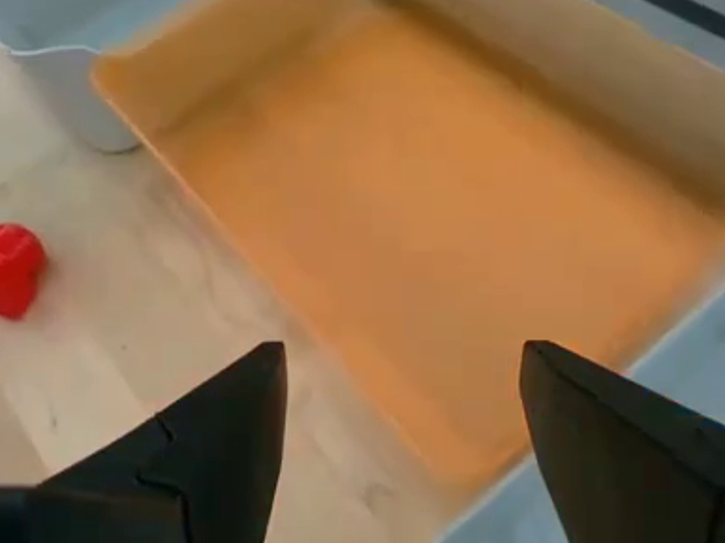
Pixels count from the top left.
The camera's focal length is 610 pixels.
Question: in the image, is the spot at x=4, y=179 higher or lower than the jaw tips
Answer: higher

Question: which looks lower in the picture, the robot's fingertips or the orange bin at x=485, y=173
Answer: the robot's fingertips

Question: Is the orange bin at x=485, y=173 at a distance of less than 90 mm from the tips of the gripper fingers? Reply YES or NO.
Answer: NO

